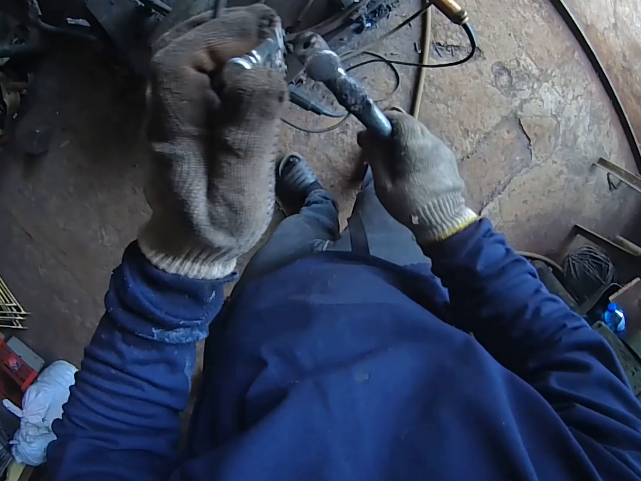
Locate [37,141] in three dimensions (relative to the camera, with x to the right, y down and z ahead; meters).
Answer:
(-1.094, -0.390, 1.033)

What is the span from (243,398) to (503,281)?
0.26 m

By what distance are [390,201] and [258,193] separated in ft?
0.68

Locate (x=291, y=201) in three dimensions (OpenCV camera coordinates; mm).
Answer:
(-93, -125, 1164)

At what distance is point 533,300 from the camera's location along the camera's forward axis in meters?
0.30

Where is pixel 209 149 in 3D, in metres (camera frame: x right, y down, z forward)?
(-0.049, -0.041, 0.152)

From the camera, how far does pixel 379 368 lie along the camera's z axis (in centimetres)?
23.6

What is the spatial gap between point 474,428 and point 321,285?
0.18m

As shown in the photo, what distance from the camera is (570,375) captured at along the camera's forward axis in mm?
235

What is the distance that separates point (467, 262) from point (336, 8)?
0.27 metres

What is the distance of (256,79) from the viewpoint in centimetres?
13.0

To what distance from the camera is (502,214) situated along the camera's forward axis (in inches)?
47.40

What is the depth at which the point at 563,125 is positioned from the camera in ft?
3.46

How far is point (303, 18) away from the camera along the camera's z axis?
0.28 metres

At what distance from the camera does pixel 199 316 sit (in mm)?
216

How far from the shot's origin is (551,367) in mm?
257

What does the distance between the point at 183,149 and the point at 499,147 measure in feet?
4.02

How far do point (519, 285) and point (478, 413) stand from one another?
0.18m
